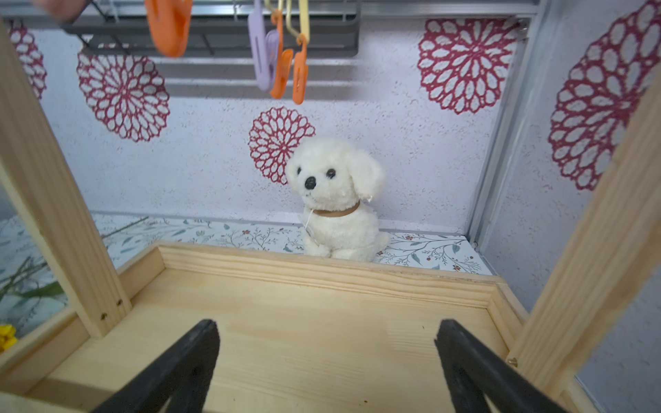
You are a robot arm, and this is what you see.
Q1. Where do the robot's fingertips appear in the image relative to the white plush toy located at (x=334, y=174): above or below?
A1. The robot's fingertips appear below the white plush toy located at (x=334, y=174) in the image.

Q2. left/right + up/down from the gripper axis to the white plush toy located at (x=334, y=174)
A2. It's 0.007 meters to the right and 0.030 meters down.

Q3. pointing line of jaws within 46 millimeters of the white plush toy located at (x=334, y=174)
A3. Yes.

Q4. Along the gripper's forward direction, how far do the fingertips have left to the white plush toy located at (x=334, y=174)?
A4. About 0.261 meters, forward only.

